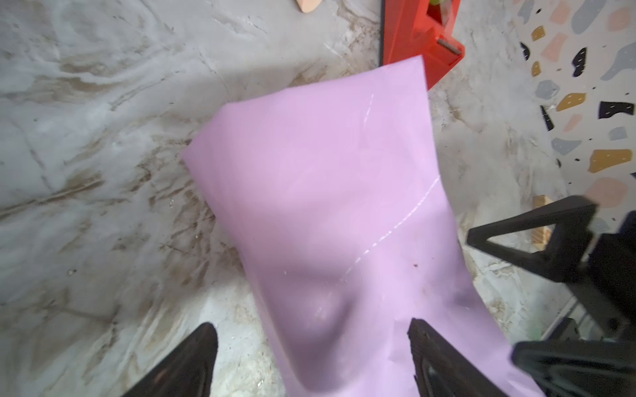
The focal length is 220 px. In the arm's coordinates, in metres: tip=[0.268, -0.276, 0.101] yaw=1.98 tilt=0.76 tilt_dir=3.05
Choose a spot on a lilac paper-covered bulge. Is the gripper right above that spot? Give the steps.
Lilac paper-covered bulge: at (312, 163)
Spot straight below the gripper: (262, 300)
Gap right in the picture: about 0.002 m
Gap up in the picture: about 0.074 m
Picture right, in the arm's axes = (cos(yaw), sin(yaw)) = (cos(1.98), sin(1.98)) = (-0.398, 0.917)
Picture up, in the arm's axes = (-sin(yaw), cos(yaw)) = (-0.917, -0.398)
Move = gap right * picture right + gap up * picture up = 0.002 * (-0.398, 0.917) + 0.074 * (-0.917, -0.398) = (-0.069, -0.028) m
New position = tip + move = (0.268, -0.276) + (-0.069, -0.028) = (0.199, -0.304) m
Distance to move = sqrt((-0.069)^2 + (-0.028)^2) = 0.074 m
Lined up (within 0.02 m)? 0.074 >= 0.02, so no
